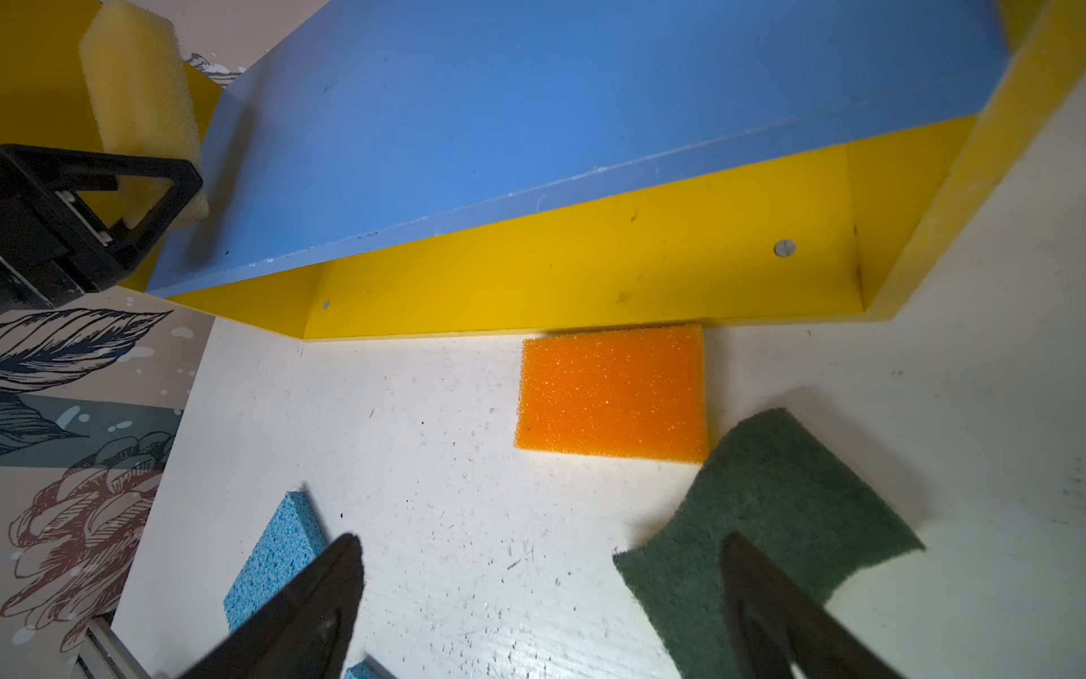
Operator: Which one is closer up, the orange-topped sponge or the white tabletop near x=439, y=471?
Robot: the orange-topped sponge
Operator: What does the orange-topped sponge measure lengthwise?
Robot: 11.3cm
